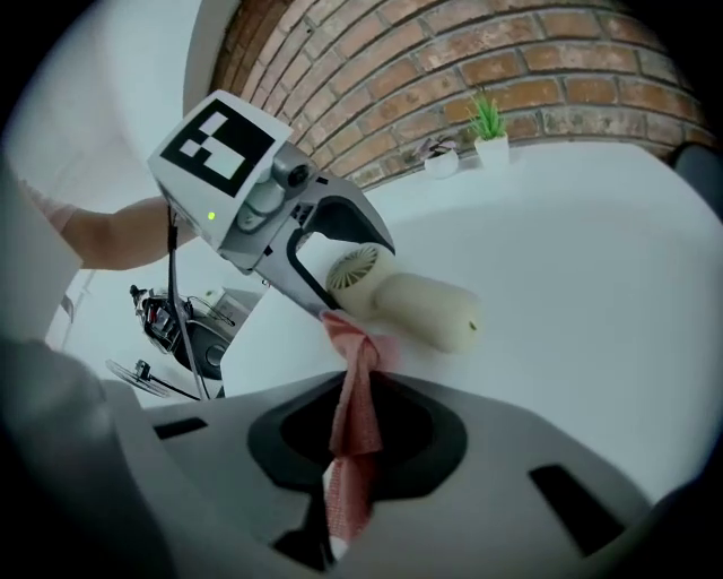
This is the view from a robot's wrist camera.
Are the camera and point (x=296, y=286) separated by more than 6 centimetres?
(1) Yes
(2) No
1
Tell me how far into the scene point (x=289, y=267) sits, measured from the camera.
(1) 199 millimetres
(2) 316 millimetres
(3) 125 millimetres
3
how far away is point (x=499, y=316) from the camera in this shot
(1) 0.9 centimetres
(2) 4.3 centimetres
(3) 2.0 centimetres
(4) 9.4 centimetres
4
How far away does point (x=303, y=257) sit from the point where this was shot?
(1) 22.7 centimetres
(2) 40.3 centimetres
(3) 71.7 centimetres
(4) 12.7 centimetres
2
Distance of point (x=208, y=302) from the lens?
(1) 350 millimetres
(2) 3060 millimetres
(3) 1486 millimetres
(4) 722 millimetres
3
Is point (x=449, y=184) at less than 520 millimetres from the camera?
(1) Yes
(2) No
1
